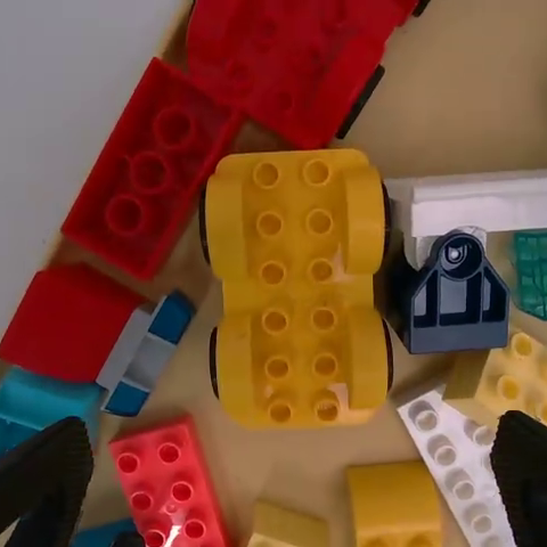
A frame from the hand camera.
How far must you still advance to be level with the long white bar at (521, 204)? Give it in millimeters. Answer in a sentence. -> Along the gripper's pointing direction, the long white bar at (521, 204) lies ahead of the fingertips by 58 mm.
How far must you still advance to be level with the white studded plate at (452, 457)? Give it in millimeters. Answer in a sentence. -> Along the gripper's pointing direction, the white studded plate at (452, 457) lies ahead of the fingertips by 57 mm.
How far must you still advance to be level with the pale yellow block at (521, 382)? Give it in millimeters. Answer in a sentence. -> Along the gripper's pointing direction, the pale yellow block at (521, 382) lies ahead of the fingertips by 52 mm.
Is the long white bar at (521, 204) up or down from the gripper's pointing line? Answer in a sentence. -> In the gripper's own frame, pointing straight at the long white bar at (521, 204) requires the gripper to move up.
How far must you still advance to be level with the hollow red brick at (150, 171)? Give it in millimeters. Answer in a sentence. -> Along the gripper's pointing direction, the hollow red brick at (150, 171) lies ahead of the fingertips by 81 mm.
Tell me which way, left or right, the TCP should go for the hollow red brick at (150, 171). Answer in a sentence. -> The hollow red brick at (150, 171) lies to the gripper's left.
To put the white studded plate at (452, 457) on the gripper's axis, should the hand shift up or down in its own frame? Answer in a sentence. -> To aim directly at the white studded plate at (452, 457), the end effector must shift, in its own frame, down.
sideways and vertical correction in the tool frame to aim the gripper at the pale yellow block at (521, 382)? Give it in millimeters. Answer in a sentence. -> The sideways and vertical offset from the gripper's axis to the pale yellow block at (521, 382) is 79 mm to the right and 27 mm down.
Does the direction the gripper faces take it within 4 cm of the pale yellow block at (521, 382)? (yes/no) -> No
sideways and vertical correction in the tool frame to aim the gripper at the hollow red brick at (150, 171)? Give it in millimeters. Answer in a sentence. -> To center the hollow red brick at (150, 171) on the tool axis, the gripper moves 48 mm to the left and 39 mm up.
